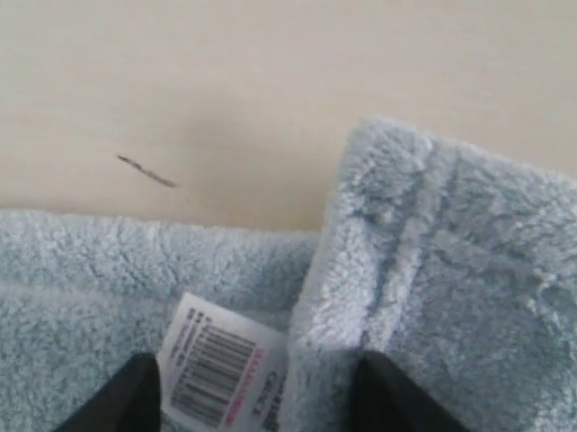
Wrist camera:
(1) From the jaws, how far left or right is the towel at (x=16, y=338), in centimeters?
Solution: left: 6.1 cm
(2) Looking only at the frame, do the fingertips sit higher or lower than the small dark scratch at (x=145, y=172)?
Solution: lower
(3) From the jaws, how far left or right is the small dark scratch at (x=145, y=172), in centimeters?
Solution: left: 2.9 cm
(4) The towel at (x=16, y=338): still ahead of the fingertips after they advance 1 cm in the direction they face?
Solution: yes
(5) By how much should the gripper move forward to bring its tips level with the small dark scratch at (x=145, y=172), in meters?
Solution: 0.041 m
